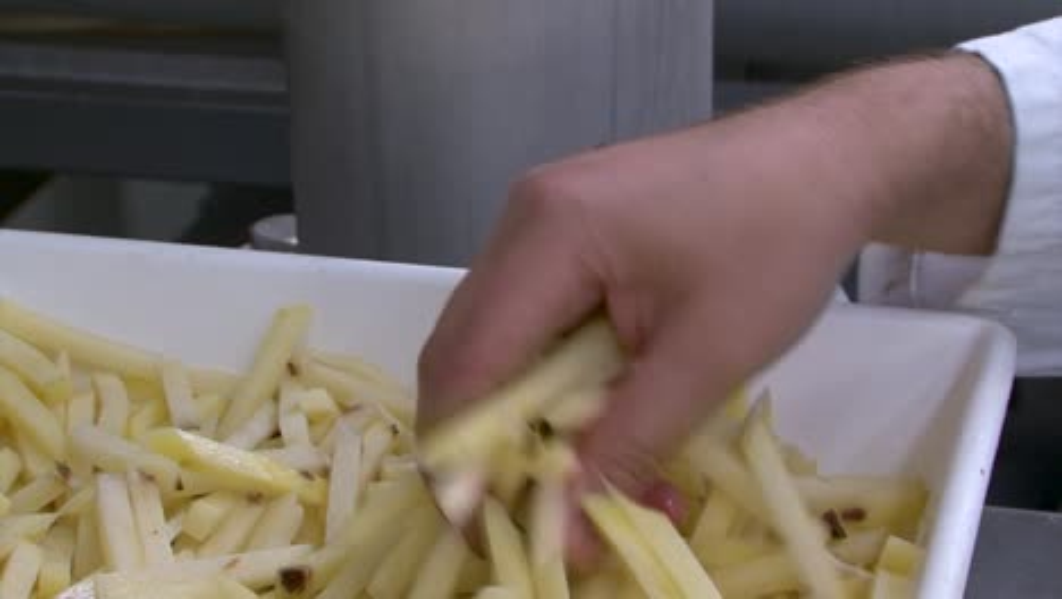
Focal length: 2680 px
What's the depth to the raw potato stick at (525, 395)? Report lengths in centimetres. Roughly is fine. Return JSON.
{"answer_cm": 70}
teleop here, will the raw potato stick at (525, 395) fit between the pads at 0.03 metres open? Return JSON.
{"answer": true}
